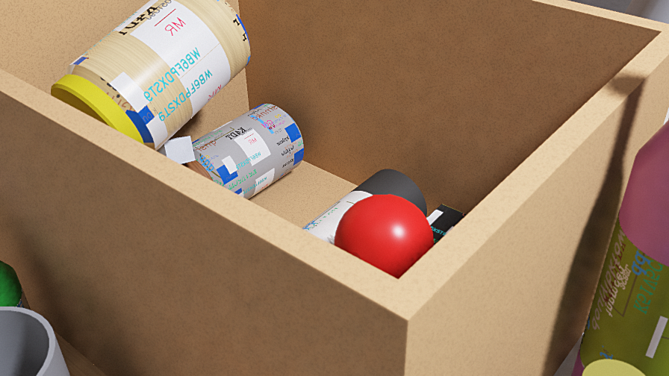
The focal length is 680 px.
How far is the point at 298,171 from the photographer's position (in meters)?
0.68

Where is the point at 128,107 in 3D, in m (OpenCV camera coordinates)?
(-0.144, -0.057, 0.477)

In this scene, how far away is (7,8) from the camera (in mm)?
475

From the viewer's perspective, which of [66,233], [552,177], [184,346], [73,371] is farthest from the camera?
[73,371]

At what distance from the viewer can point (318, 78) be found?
24.47 inches

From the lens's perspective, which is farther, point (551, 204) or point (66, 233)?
point (66, 233)

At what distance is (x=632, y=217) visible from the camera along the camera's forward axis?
14.07 inches

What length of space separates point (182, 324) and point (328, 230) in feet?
0.59

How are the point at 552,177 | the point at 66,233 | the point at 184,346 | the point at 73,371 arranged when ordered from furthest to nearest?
the point at 73,371 → the point at 66,233 → the point at 184,346 → the point at 552,177

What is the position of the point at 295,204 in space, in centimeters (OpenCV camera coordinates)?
(-3.6, 1.5, 63.4)

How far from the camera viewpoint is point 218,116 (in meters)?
0.68

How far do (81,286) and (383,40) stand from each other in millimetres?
295

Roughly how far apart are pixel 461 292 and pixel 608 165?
0.16 metres

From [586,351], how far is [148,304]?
0.27 m

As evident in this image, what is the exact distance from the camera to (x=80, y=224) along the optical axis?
37.6 centimetres

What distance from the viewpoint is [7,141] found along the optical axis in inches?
15.31

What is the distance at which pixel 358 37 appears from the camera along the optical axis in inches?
22.34

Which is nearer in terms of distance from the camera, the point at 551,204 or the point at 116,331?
the point at 551,204

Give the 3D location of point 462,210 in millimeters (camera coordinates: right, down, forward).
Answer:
(109, 19, 583)

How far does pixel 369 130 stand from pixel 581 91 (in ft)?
0.66

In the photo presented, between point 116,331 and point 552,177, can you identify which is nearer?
point 552,177

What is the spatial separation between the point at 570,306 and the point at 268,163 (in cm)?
29.3

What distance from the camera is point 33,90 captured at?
360mm
